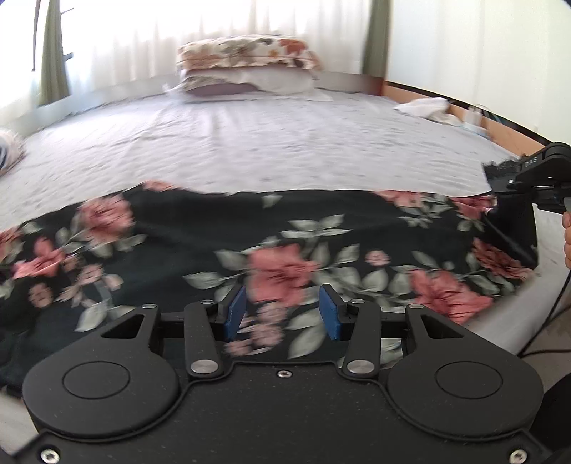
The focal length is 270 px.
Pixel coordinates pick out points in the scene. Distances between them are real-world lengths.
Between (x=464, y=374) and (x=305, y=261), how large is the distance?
207 mm

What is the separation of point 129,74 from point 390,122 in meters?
1.514

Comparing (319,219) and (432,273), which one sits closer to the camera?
(432,273)

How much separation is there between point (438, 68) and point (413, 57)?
22.4cm

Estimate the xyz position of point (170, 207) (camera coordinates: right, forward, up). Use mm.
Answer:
(-136, 297, 19)

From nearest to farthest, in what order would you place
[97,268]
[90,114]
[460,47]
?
1. [97,268]
2. [460,47]
3. [90,114]

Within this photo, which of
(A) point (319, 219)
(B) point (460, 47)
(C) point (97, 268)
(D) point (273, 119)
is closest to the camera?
(C) point (97, 268)

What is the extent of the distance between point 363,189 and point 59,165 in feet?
2.319

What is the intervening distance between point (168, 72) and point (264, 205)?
1523 mm

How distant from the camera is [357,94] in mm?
1595

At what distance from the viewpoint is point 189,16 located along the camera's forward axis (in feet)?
3.872

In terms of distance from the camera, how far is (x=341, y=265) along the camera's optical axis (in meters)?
0.254

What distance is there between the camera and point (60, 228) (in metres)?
0.250

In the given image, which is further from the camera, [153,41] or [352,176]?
[153,41]

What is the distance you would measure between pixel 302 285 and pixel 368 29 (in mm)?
1988

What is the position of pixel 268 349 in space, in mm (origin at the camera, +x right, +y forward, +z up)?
(-12, 176, -91)

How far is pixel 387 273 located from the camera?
0.246 metres

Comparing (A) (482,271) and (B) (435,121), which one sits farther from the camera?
(B) (435,121)

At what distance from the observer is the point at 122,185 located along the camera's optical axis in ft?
1.262

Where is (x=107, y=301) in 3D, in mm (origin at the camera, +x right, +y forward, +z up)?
(-156, 191, -70)

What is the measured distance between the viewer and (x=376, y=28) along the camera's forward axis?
4.651 ft

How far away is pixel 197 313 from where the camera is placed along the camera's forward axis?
0.087 m

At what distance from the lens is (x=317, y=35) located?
1442 millimetres
